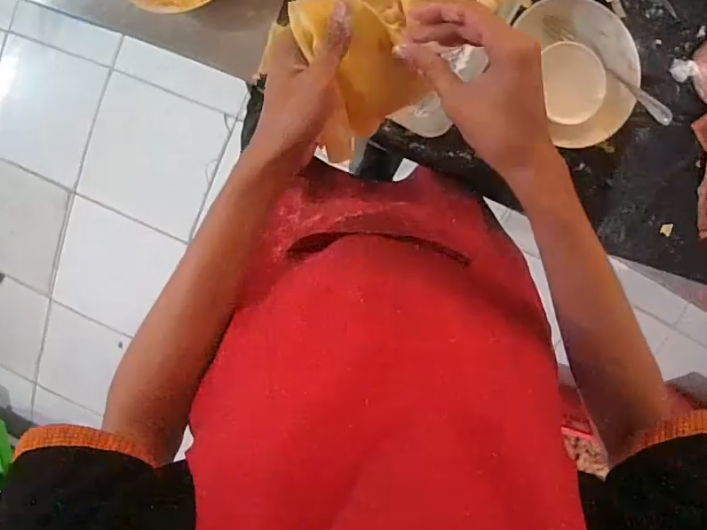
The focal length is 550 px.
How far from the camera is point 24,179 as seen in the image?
58.42 inches

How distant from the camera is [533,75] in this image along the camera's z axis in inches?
14.02

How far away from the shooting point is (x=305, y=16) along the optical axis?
378 mm

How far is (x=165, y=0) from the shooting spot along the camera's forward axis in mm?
533

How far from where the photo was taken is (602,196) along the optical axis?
0.66 m

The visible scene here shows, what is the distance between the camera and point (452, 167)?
0.65 m

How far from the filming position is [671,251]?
0.69m

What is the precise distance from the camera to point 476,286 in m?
0.45

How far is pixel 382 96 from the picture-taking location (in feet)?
1.42
